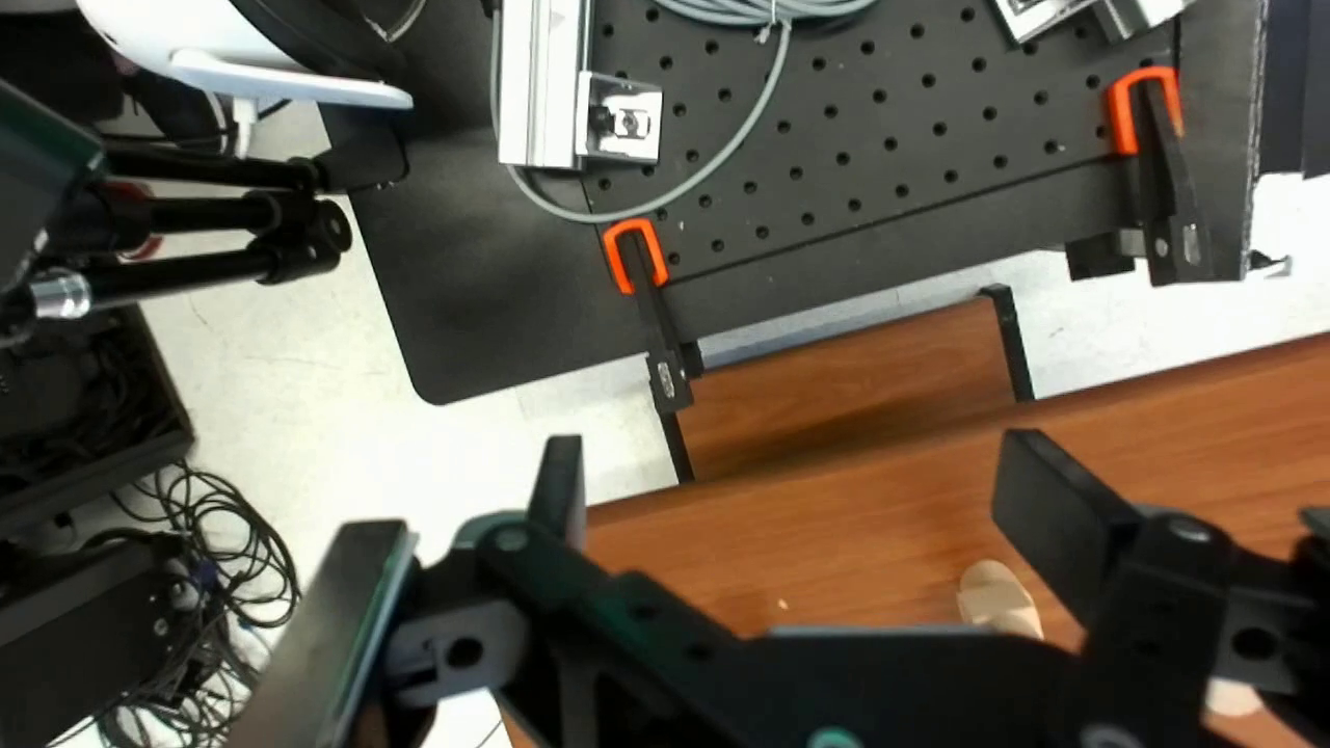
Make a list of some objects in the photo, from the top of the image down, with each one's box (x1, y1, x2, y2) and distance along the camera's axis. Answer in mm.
black perforated board: [583, 0, 1172, 279]; 407 mm
silver metal bracket: [498, 0, 662, 170]; 402 mm
white plastic device: [78, 0, 414, 109]; 324 mm
black perforated board: [322, 0, 1264, 404]; 474 mm
orange and black clamp: [1108, 66, 1215, 286]; 380 mm
black tripod: [0, 144, 352, 346]; 280 mm
orange and black clamp: [604, 218, 698, 415]; 433 mm
black box: [0, 306, 194, 539]; 1322 mm
wooden bench: [589, 335, 1330, 648]; 436 mm
black cable bundle: [91, 460, 301, 748]; 1489 mm
black box: [0, 536, 194, 748]; 1300 mm
beige shoe: [957, 560, 1043, 640]; 395 mm

